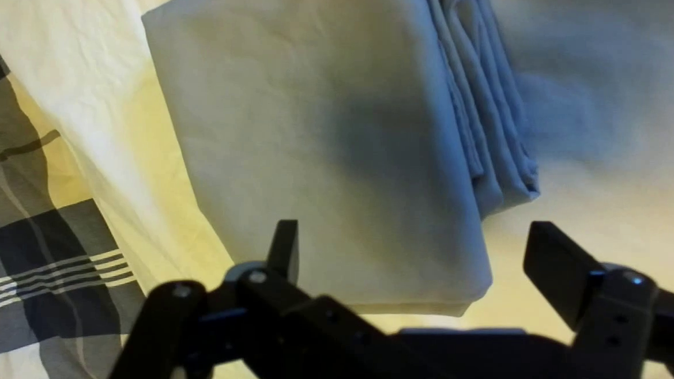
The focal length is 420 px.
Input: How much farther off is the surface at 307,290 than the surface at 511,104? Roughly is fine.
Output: The surface at 307,290 sits 5 centimeters further back.
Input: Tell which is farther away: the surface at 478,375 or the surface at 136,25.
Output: The surface at 136,25, by depth.
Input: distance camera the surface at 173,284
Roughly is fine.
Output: Looks like 11 centimeters.
